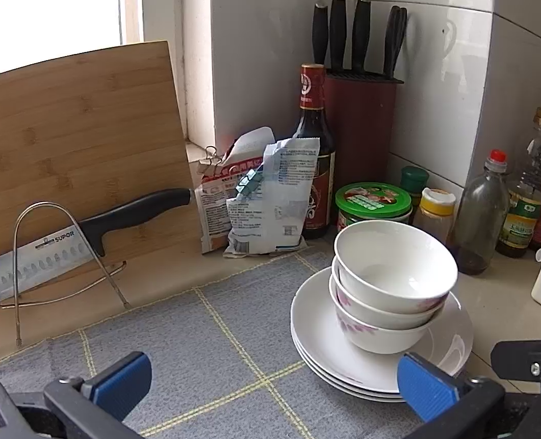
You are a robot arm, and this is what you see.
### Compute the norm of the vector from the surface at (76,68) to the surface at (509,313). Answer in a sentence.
distance from the surface at (76,68) to the surface at (509,313) is roughly 59.2 cm

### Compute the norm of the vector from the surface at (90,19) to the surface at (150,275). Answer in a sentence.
distance from the surface at (90,19) to the surface at (150,275) is roughly 43.2 cm

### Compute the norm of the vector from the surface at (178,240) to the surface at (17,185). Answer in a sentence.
distance from the surface at (178,240) to the surface at (17,185) is roughly 20.0 cm

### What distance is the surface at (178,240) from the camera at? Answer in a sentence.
The camera depth at the surface at (178,240) is 43.8 cm.

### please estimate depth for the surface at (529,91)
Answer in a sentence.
The camera's distance to the surface at (529,91) comes out to 44.7 cm.

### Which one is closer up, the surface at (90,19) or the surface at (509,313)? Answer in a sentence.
Of the surface at (90,19) and the surface at (509,313), the lower depth value goes to the surface at (509,313).

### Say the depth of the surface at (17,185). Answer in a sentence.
The surface at (17,185) appears at a camera distance of 34.2 cm.

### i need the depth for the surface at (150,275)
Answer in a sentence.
The z-distance from the camera to the surface at (150,275) is 46.5 cm.

